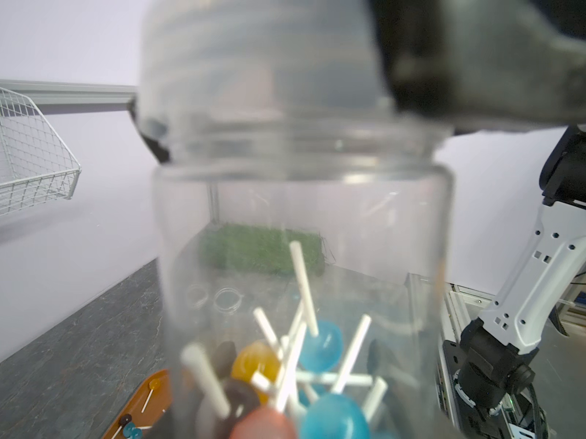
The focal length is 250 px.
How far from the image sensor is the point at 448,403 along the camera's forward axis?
16.50 inches

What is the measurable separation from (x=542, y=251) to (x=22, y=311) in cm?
81.7

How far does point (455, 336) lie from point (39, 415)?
749mm

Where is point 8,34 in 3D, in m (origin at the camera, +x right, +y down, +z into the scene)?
(-0.423, -0.258, 0.370)

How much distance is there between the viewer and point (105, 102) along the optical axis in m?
0.49

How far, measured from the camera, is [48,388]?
0.39m

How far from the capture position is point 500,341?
34.2cm

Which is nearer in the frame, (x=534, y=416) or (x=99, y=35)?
(x=534, y=416)

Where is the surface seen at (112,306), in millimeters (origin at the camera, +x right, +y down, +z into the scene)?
(-386, 174, 534)

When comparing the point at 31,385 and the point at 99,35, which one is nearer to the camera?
the point at 31,385

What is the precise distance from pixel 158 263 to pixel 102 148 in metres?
0.30

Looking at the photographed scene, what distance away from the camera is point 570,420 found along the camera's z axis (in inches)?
16.17

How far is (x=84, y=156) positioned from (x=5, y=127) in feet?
0.41

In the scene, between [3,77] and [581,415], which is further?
[581,415]

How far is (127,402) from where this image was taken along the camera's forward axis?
0.38m

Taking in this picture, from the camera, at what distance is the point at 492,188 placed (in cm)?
59.8

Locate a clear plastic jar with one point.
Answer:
(303, 228)

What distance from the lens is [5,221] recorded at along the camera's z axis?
0.41m
